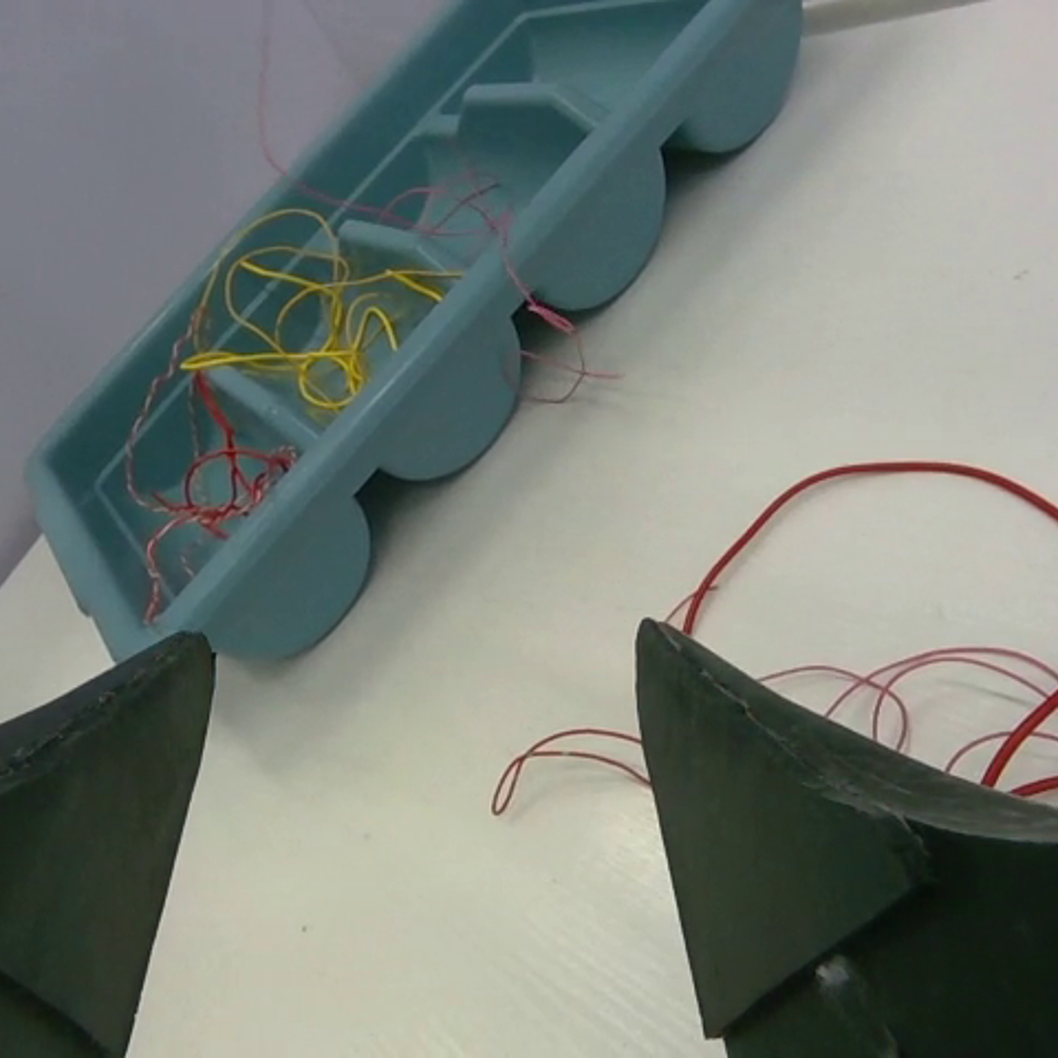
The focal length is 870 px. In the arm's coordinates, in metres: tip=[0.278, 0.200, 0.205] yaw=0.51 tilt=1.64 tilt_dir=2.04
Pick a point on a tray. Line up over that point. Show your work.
Tray: at (294, 594)
Spot straight below the gripper: (763, 960)
Error right in the image ~ -0.161 m
Error up in the image ~ 0.178 m
Image right, in the arm's axes = (cos(yaw), sin(yaw)) = (cos(0.51), sin(0.51)) = (0.873, 0.488)
Image up, in the arm's axes = (-sin(yaw), cos(yaw)) = (-0.488, 0.873)
Move = error right * image right + error up * image up = -0.161 * (0.873, 0.488) + 0.178 * (-0.488, 0.873) = (-0.227, 0.077) m
Target = tip + move = (0.278, 0.200) + (-0.227, 0.077) = (0.051, 0.277) m
Length of the move = sqrt((-0.227)**2 + 0.077**2) = 0.240 m
Already lined up (within 0.02 m)? 0.240 >= 0.02, so no
